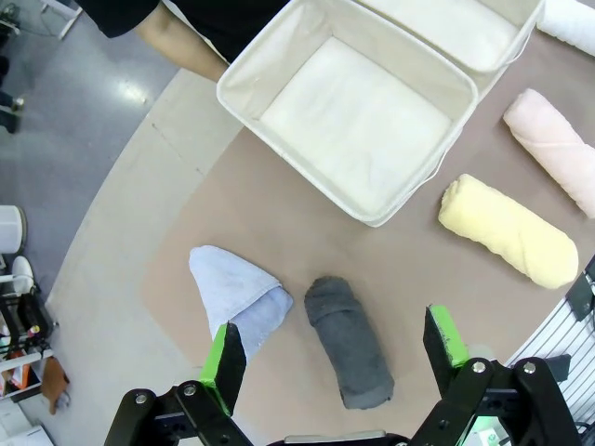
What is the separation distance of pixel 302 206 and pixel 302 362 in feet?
0.852

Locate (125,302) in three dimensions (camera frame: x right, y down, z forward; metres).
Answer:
(-0.965, 0.431, 1.708)

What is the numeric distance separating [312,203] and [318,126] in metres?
0.122

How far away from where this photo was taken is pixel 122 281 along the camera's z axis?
171.3cm

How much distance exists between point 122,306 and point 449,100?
1.884 meters

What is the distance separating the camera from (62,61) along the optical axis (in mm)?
1993

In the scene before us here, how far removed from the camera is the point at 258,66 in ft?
1.459

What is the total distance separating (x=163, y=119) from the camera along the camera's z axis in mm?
1635

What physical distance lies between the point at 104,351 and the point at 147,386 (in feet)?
1.254

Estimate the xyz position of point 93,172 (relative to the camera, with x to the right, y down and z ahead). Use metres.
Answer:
(-1.255, -0.335, 1.816)

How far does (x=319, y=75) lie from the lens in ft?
1.694

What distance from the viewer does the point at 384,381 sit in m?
0.437

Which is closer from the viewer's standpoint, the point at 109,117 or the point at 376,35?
the point at 376,35

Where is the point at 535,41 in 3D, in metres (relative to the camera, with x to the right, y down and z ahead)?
(0.413, -0.319, 0.411)

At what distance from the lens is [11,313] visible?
181.6 centimetres

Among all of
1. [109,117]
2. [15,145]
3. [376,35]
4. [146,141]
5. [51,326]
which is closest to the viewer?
[376,35]

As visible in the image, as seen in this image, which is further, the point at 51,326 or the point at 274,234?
the point at 51,326

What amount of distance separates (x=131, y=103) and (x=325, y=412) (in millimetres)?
1886

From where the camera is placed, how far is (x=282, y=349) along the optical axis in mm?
544

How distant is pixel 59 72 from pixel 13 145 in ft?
2.794

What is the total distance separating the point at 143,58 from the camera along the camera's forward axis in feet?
5.622

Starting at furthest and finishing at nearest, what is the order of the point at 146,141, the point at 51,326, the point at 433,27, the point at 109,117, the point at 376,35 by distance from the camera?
the point at 51,326 > the point at 109,117 > the point at 146,141 > the point at 433,27 > the point at 376,35

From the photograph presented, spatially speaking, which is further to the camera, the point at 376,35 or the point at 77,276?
the point at 77,276
